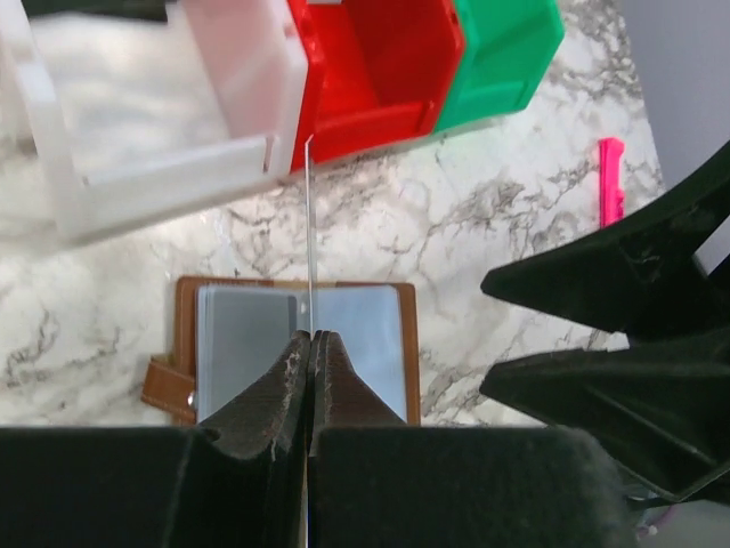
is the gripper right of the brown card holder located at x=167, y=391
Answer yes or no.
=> Yes
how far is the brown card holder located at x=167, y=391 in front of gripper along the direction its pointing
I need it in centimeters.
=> About 3.4 cm
